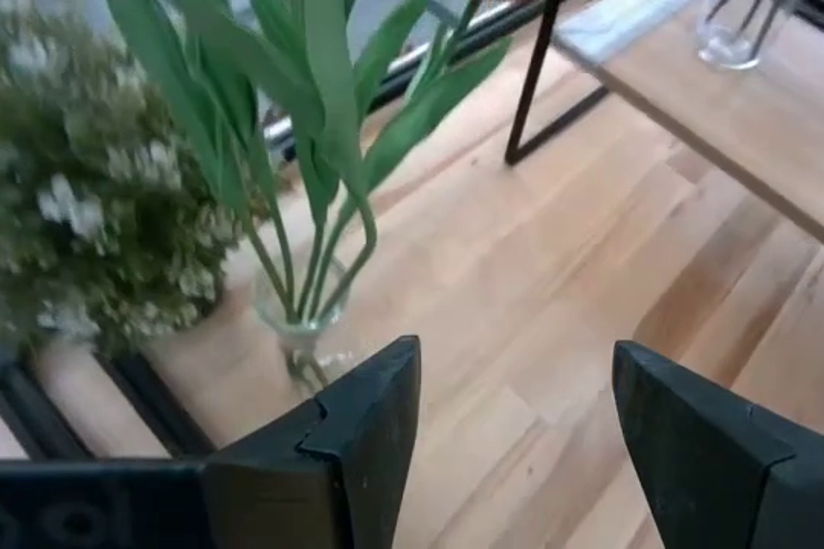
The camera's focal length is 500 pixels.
Sideways move to line up with the bushy pale-green plant at (80, 229), please.
16.9 centimeters left

From the wrist camera's point of view, how high or low is the bushy pale-green plant at (80, 229) relative to the gripper's aim?
0.7 centimeters up

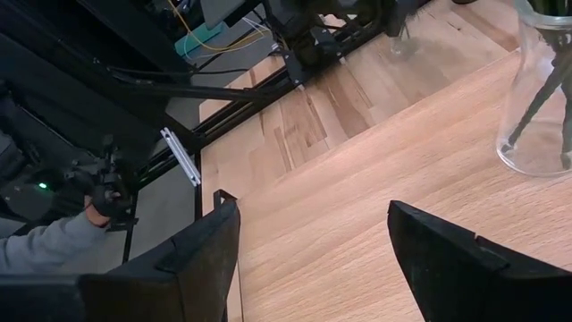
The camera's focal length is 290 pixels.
Sideways move to line up with the vase at (541, 98), please.
14.1 centimeters right

From the wrist camera's point of view, how high or low is the vase at (541, 98) relative to the gripper's aim?
3.0 centimeters up

